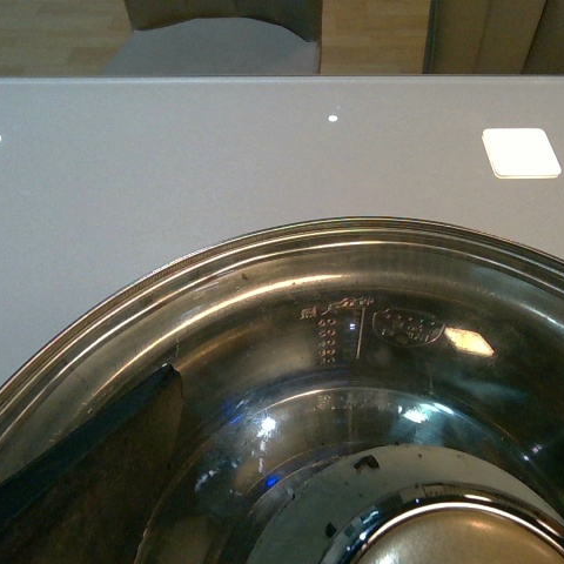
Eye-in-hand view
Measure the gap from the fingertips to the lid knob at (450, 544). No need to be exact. Estimated at 4 centimeters.
